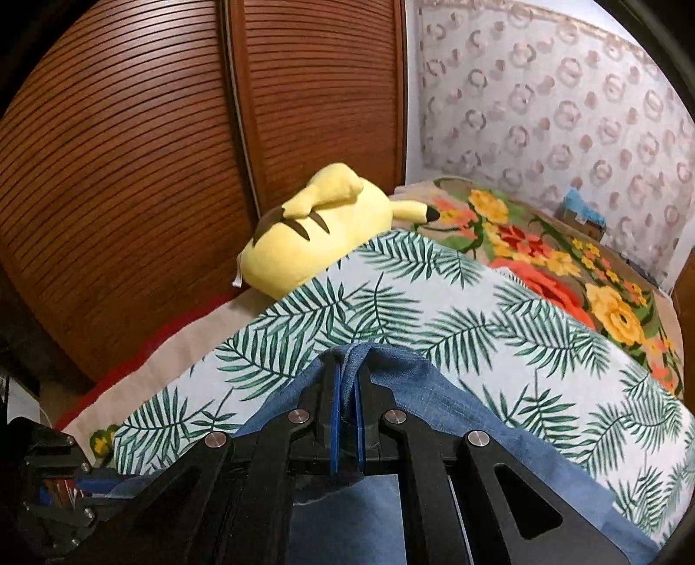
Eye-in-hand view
**Find which of the point at column 131, row 320 and the point at column 499, row 131 lies farther from the camera. Reply in plain English.**
Of the point at column 131, row 320 and the point at column 499, row 131, the one sitting further away is the point at column 499, row 131.

**The point at column 301, row 188 or the point at column 224, row 132, farther from camera? Reply in plain English.**
In this photo, of the point at column 301, row 188 and the point at column 224, row 132, the more distant one is the point at column 301, row 188.

**How far does the camera sit from the point at column 364, row 164? A rough figure will do. Reply in plain English.**
The point at column 364, row 164 is at a depth of 0.90 m.

